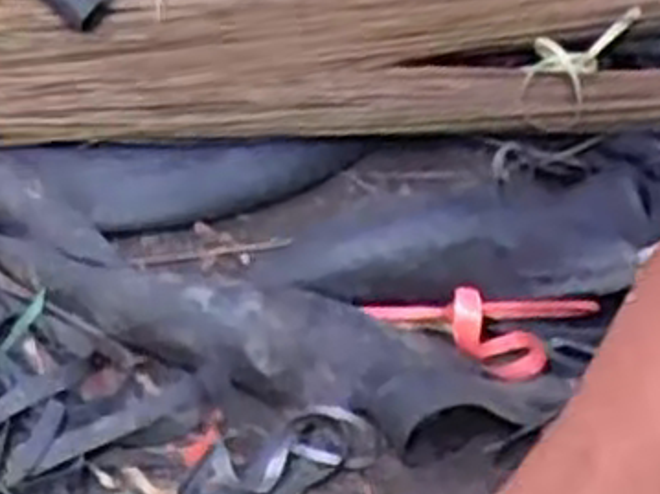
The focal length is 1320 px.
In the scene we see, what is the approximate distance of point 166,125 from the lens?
37.11 inches

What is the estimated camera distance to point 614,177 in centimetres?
96.4

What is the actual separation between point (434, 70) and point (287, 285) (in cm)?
22.2

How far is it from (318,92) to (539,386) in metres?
0.27

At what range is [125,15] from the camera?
0.97 meters

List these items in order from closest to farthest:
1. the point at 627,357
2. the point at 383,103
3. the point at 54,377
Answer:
the point at 627,357, the point at 54,377, the point at 383,103

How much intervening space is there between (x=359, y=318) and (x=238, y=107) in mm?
197

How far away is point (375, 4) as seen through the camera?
3.274 ft

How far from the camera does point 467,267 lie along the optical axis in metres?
0.87

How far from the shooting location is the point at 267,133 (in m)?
0.96

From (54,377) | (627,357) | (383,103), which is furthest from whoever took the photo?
(383,103)

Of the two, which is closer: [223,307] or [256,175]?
[223,307]

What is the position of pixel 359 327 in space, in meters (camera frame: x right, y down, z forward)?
(0.018, 0.051, 0.842)

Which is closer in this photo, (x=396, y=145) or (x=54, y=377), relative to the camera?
(x=54, y=377)

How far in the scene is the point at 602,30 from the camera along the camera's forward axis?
1.03 meters

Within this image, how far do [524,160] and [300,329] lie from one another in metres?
0.24

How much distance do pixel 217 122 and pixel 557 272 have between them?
0.855 ft

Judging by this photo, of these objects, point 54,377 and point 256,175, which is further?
point 256,175

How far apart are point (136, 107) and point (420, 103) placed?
8.12 inches

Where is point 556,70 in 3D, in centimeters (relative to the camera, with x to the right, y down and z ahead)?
(16.7, -13.2, 99.8)

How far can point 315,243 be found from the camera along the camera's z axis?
90.7 centimetres

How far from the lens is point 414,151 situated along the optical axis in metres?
0.99

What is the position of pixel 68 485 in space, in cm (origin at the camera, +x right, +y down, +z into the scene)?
(-14.5, 13.3, 73.2)
